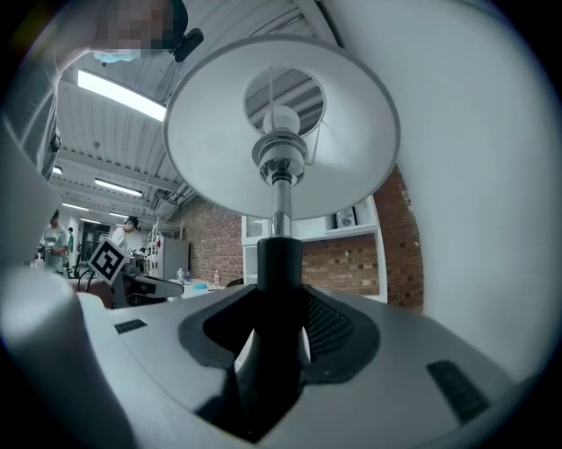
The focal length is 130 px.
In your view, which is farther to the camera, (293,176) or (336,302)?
(293,176)

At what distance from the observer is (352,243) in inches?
35.77

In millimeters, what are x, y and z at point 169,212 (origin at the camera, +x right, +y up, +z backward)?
(-3728, 359, -3634)

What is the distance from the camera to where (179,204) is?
3.212 metres

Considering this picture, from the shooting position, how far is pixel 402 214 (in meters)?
0.735

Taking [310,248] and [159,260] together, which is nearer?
[310,248]

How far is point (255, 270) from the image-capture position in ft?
3.677

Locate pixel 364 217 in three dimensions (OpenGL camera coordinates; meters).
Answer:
(0.565, 0.037, -0.809)

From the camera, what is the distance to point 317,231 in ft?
3.278

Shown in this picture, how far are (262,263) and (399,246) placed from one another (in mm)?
1034

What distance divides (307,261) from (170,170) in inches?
125.33

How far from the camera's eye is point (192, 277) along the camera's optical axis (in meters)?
2.272

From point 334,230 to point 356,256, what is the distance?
376 mm

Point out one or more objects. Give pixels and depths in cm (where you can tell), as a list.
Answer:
- stem (279,290): 8.9 cm
- shade (206,131)

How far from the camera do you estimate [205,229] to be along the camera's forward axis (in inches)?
86.46

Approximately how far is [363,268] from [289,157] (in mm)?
1004

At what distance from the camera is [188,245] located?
2455mm

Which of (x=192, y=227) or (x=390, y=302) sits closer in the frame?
(x=390, y=302)
